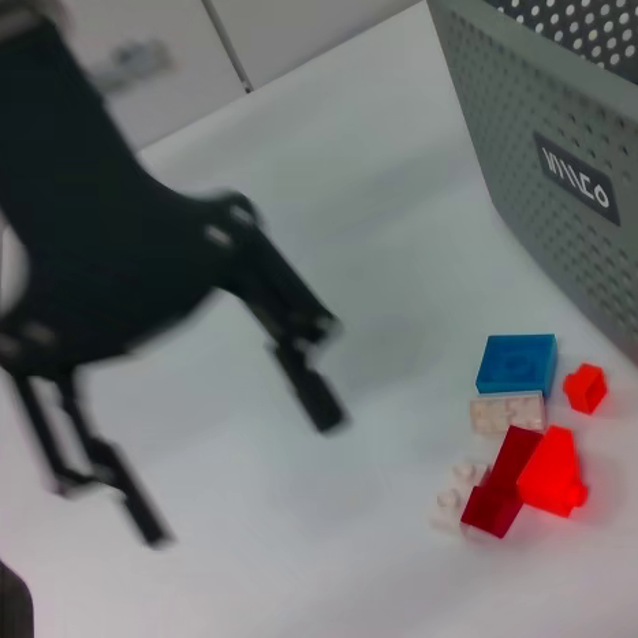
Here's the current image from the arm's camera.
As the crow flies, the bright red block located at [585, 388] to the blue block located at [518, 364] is 0.037 metres.
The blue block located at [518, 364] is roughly 0.033 metres across.
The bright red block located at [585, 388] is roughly 0.019 metres across.
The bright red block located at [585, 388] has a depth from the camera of 0.352 metres.
